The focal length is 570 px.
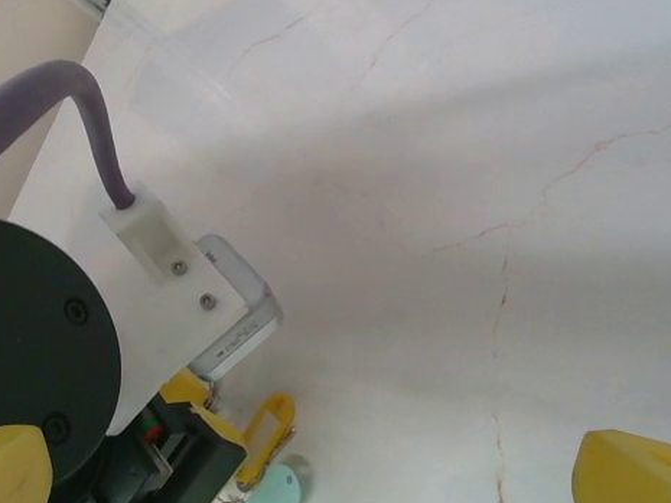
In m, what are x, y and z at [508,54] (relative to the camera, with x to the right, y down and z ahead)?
(0.087, -0.100, 0.290)

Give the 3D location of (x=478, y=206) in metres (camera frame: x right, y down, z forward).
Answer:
(0.065, -0.020, 0.263)

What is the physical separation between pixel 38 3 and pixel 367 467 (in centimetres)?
87.8

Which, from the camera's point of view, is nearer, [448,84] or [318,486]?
[318,486]

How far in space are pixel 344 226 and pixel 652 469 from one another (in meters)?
0.241

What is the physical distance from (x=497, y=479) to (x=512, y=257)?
8.8cm

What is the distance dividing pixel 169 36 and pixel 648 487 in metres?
0.623

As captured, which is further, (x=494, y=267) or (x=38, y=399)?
(x=494, y=267)

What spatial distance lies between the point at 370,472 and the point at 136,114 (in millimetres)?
453

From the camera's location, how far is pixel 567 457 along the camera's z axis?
0.197 m

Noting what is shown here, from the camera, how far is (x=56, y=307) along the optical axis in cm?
12.3

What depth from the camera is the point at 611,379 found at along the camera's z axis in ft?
0.654

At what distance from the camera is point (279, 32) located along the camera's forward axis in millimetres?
448

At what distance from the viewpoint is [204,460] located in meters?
0.223

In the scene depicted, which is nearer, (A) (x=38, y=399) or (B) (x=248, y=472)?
(A) (x=38, y=399)

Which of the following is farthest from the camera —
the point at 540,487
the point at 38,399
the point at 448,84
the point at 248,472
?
the point at 448,84

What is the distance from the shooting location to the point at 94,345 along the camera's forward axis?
12.8 cm

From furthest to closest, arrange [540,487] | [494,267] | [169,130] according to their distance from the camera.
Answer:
[169,130], [494,267], [540,487]

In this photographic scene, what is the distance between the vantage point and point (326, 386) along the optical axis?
10.72 inches

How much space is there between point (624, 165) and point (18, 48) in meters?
0.857

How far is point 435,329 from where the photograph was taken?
250 mm

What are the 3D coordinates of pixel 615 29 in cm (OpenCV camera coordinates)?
(12.4, -9.9, 25.7)

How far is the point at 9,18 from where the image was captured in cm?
79.1
